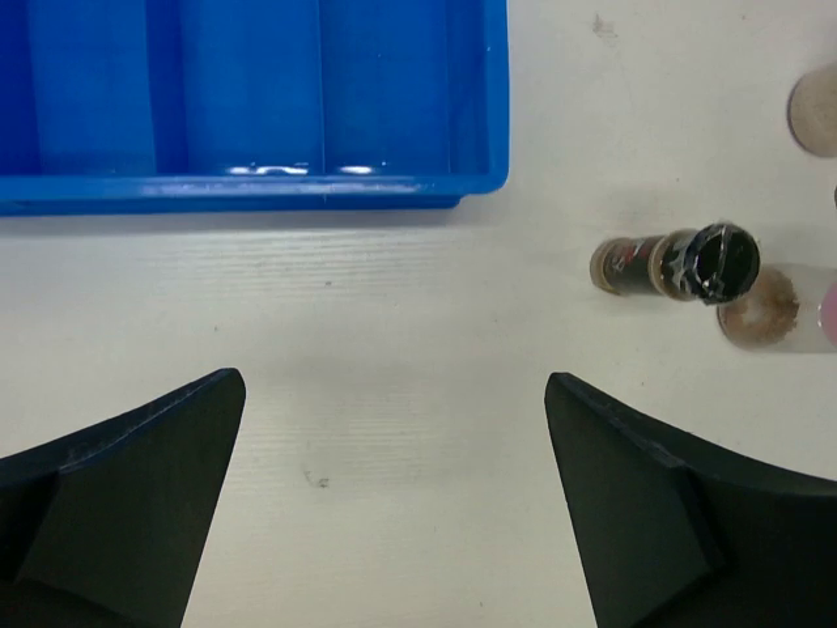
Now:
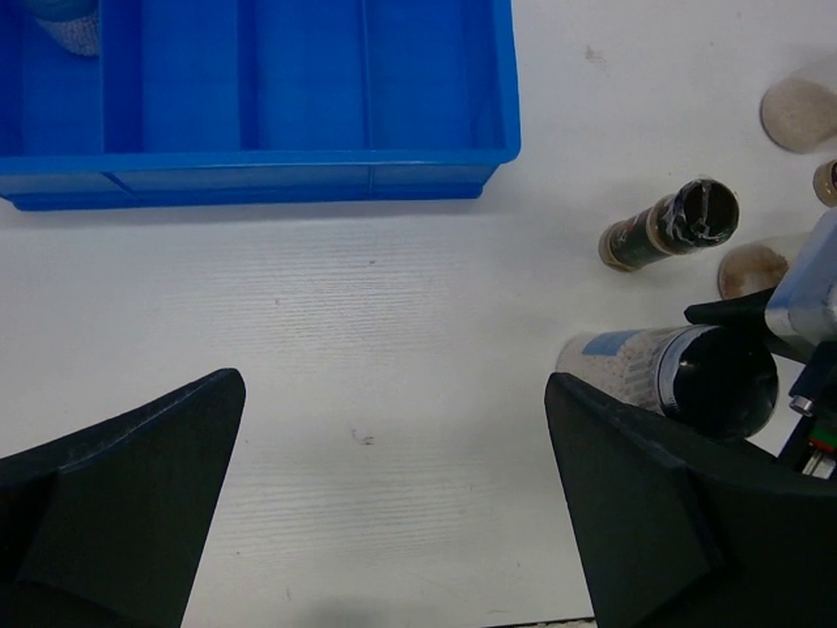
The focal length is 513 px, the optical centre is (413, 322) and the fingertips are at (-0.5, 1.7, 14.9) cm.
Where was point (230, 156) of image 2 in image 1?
[155, 183]
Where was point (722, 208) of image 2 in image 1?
[740, 261]
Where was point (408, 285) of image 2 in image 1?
[371, 311]
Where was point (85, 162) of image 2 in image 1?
out of view
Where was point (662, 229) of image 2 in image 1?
[668, 276]
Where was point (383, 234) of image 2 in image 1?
[342, 250]
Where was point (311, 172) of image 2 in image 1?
[251, 194]
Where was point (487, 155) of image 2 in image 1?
[468, 182]
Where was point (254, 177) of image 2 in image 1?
[184, 197]
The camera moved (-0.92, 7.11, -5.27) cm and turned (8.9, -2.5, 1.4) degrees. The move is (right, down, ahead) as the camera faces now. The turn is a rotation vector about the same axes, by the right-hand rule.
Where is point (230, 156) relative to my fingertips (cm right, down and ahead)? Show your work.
Match in image 1: (155, 183)
Lens distortion: small
With the camera's turn undone = (155, 183) rotated by (-8.9, 2.5, -1.4) degrees = (187, 273)
Disparity in y = 273 - 156 = 117 px
Pixels from centre = 273 - 322 = -49 px
Depth = (focal length * move down - pixels from centre * move ahead) / disparity = (513 * 7.11 - (-49) * (-5.27)) / 117 = (3647.43 - 258.23) / 117 = 3389.2 / 117 = 29.0 cm
Right of the camera = (x - centre x) * depth / focal length = (230 - 413) * 29.0 / 513 = -10.3 cm
Down from the camera = (y - centre y) * depth / focal length = (156 - 322) * 29.0 / 513 = -9.4 cm
Offset = (right, down, depth) - fingertips = (-10.3, -9.4, 29.0) - (-0.5, 1.7, 14.9) = (-9.8, -11.1, 14.1) cm
Between the fingers? no
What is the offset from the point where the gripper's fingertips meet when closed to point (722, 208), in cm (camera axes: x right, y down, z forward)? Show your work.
Match in image 1: (740, 261)
Lens distortion: small
With the camera's turn undone = (740, 261) rotated by (-8.9, 2.5, -1.4) degrees = (769, 332)
Disparity in y = 332 - 208 = 124 px
Pixels from centre = 332 - 322 = 10 px
Depth = (focal length * move down - pixels from centre * move ahead) / disparity = (513 * 7.11 - 10 * (-5.27)) / 124 = (3647.43 - (-52.7)) / 124 = 3700.13 / 124 = 29.8 cm
Right of the camera ~ 18.2 cm
Down from the camera ~ -6.7 cm
Offset = (right, down, depth) - fingertips = (18.2, -6.7, 29.8) - (-0.5, 1.7, 14.9) = (18.7, -8.4, 14.9) cm
Between the fingers? no
